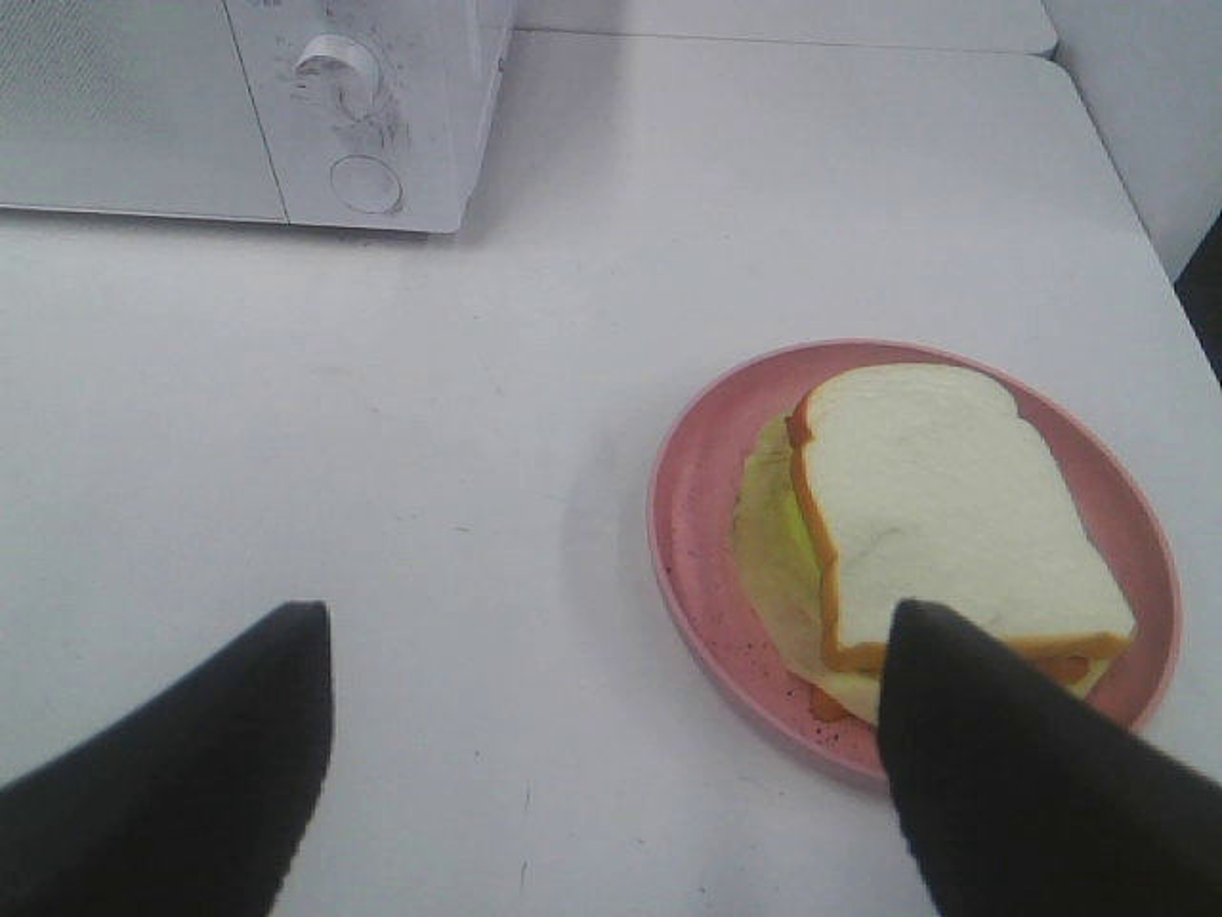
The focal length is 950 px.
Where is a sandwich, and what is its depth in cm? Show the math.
Location: (905, 482)
Edges: (768, 631), (1064, 483)
Apparent span = sqrt((1064 - 768)**2 + (631 - 483)**2) = 331 px
True span ~ 12.7 cm
Distance = focal length * true span / apparent span = 950 * 12.7 / 331 = 36.5 cm
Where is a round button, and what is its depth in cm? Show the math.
Location: (367, 186)
Edges: (333, 185), (400, 185)
Apparent span = 400 - 333 = 67 px
True span ~ 3.5 cm
Distance = focal length * true span / apparent span = 950 * 3.5 / 67 = 49.6 cm
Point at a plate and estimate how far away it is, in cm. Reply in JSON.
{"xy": [697, 472], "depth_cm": 42.4}
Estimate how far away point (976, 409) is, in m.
0.394
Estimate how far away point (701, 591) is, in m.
0.392
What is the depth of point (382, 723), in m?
0.362
